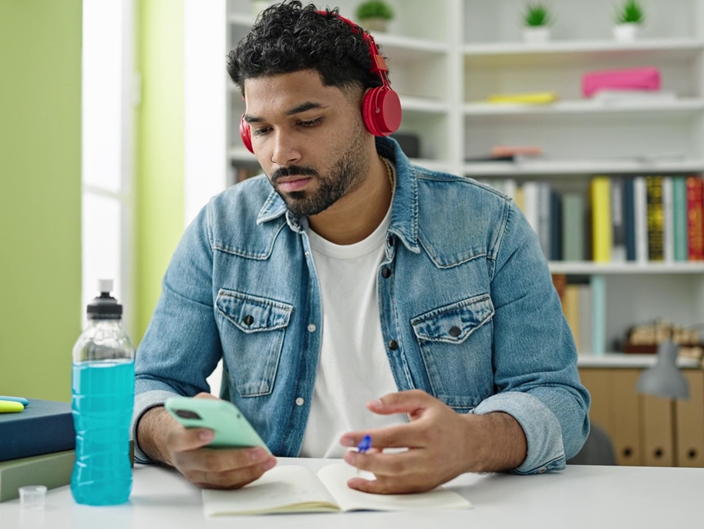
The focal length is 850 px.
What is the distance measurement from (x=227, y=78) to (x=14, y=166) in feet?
4.14

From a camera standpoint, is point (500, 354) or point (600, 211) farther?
point (600, 211)

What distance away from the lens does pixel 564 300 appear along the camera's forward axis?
11.0ft

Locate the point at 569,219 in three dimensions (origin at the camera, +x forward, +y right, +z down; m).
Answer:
(3.37, 0.86, -0.18)

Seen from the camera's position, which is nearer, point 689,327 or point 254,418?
point 254,418

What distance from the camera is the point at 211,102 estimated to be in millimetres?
2960

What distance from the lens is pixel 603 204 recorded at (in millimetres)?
3342

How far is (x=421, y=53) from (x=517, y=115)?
1.58 ft

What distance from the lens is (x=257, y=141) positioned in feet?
4.59

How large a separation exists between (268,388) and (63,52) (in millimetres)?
966

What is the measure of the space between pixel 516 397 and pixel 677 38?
107 inches

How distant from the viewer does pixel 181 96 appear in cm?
295

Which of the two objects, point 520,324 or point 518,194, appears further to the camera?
point 518,194

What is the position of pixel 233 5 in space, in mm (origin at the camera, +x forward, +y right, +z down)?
(3272, -458, -999)

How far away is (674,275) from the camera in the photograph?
139 inches

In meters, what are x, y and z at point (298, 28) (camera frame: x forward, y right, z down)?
(1.39, -0.09, -0.39)

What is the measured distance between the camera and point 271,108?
1351 millimetres

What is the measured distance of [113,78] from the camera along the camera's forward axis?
9.13 ft

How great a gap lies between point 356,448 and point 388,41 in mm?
2454

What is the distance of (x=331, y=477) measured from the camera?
1.02 metres

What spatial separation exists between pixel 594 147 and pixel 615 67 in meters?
0.34
